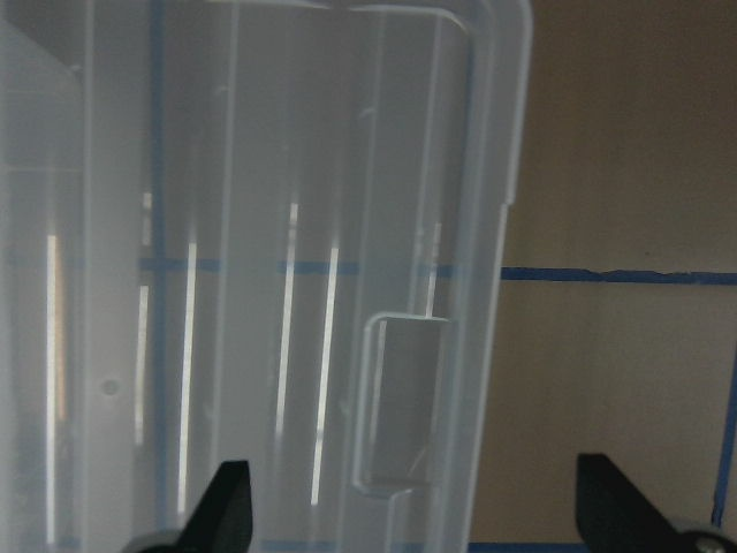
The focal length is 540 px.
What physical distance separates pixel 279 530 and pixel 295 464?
0.201ft

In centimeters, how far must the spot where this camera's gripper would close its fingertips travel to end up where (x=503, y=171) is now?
13.5

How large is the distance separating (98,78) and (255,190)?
14.2cm

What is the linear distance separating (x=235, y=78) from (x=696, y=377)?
44.1 centimetres

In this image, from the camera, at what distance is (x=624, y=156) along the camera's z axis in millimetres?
417

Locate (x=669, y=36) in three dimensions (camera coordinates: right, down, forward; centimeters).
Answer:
(22.7, -18.3, 40.5)

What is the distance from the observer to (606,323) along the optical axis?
0.436m

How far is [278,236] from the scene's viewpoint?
422mm

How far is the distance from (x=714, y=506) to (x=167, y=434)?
47.2 cm

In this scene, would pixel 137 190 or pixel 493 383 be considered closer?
pixel 137 190

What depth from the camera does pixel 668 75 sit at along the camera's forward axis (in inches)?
16.10

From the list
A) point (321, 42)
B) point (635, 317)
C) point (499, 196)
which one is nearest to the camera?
point (499, 196)

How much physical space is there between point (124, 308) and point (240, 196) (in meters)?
0.129

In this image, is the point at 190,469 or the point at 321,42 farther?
the point at 190,469

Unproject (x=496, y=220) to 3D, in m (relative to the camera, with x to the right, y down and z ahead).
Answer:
(0.057, -0.025, 0.242)

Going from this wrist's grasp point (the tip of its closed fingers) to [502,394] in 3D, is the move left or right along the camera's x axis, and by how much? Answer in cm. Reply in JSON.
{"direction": "right", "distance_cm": 9.7}

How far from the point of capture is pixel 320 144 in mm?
412

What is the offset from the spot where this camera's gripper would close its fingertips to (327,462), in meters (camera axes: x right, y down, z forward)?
(-0.048, 0.099, 0.290)

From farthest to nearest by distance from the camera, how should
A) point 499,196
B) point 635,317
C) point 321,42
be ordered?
point 635,317, point 321,42, point 499,196

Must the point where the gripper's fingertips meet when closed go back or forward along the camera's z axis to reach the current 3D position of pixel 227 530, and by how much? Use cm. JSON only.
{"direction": "back", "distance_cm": 3.8}

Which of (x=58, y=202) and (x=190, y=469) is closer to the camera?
(x=58, y=202)

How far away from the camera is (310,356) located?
1.433 ft

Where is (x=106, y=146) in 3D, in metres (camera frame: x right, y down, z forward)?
(-0.202, -0.099, 0.408)

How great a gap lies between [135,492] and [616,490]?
43.4cm

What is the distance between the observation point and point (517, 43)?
23.0 centimetres

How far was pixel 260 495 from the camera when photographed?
0.453m

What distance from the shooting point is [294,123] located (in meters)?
0.410
